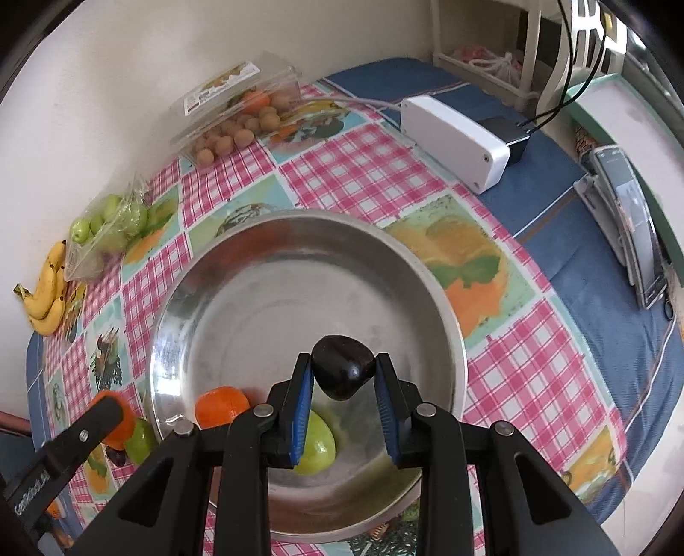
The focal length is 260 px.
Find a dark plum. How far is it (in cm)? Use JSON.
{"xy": [342, 372], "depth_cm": 10.4}
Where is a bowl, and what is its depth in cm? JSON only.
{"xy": [299, 273], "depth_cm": 20.4}
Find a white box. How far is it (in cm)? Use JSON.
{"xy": [456, 141], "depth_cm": 18.5}
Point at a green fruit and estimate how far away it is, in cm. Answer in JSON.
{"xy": [319, 445], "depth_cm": 13.1}
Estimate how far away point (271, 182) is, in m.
0.248
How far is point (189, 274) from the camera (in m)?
0.192
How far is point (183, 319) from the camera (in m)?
0.196
